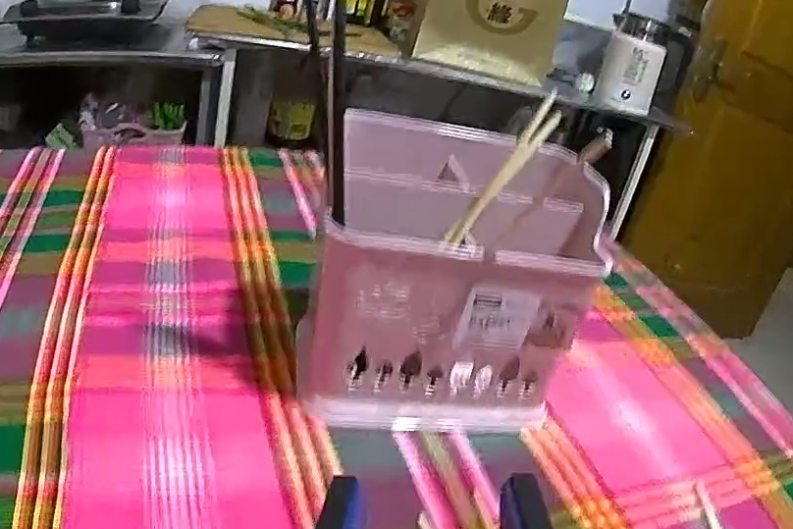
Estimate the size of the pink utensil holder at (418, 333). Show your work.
Actual size: about 17.3 cm
Edge pixels: (429, 428), (486, 131)
Size in the image = sqrt((486 - 429)^2 + (428 - 131)^2) = 302 px
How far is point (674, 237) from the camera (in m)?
1.668
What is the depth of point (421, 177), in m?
0.341
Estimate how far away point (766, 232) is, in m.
1.805
